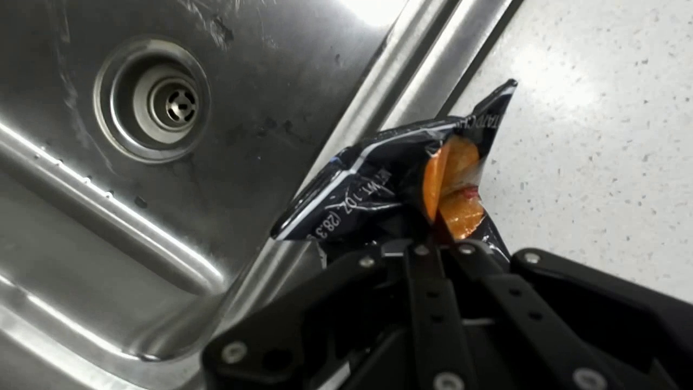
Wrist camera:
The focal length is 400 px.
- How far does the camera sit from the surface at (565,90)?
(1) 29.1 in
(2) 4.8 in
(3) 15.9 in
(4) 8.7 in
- 4
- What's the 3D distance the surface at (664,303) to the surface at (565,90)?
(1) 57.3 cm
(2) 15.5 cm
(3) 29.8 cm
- 2
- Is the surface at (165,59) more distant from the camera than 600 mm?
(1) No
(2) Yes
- 1
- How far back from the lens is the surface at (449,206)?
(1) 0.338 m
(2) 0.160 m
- 2
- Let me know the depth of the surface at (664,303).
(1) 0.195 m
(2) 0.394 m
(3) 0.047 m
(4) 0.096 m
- 4
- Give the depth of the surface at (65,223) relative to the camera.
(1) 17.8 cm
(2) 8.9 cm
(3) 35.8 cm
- 3
